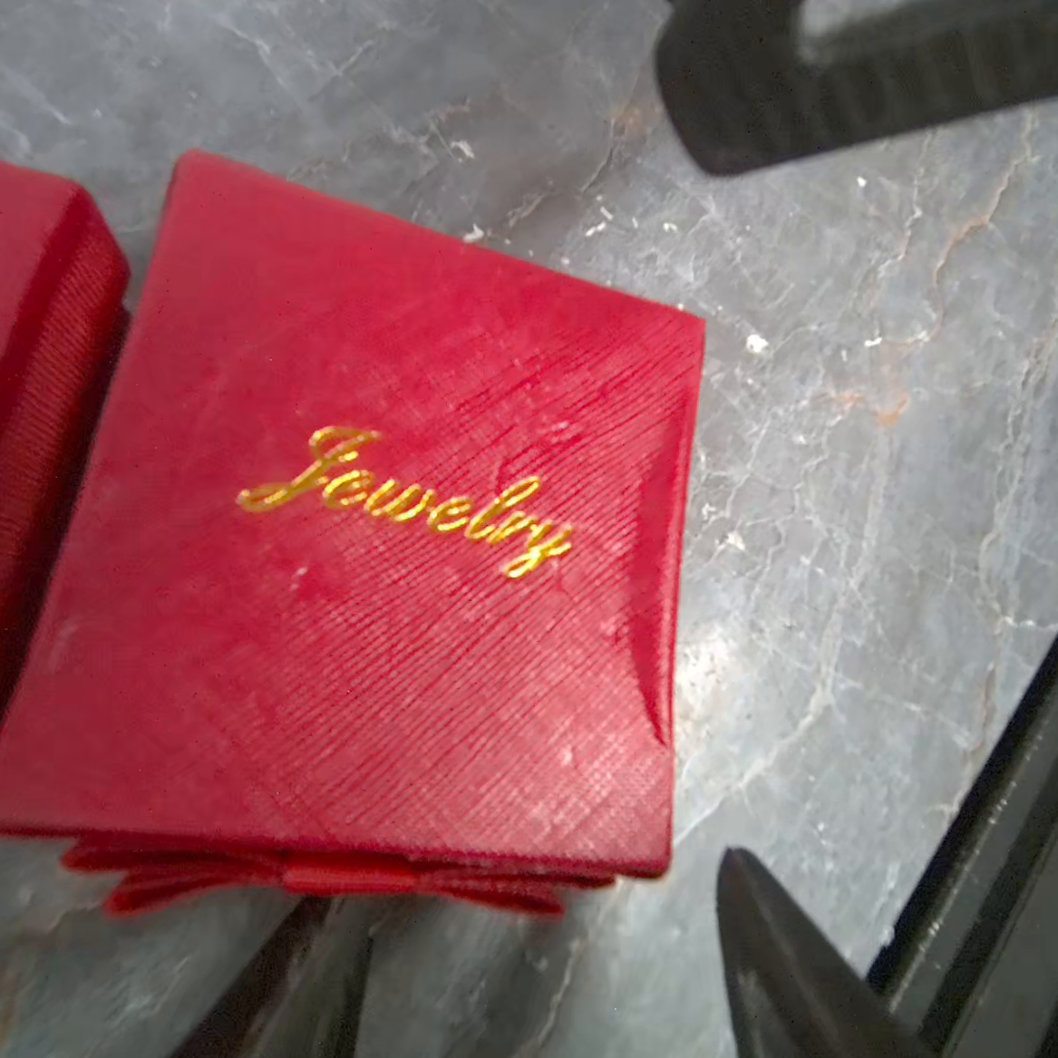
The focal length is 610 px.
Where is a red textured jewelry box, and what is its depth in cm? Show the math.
Pixel: (351, 671)
Endpoints: (305, 891), (503, 256)
Size in the image = √((503 − 305)² + (891 − 256)²) = 665 px
True size ≈ 8.9 cm
Depth = focal length × true size / size in the image = 610 × 8.9 / 665 = 8.2 cm
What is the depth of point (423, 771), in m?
0.079
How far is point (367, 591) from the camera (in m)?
0.081
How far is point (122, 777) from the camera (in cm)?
6.9
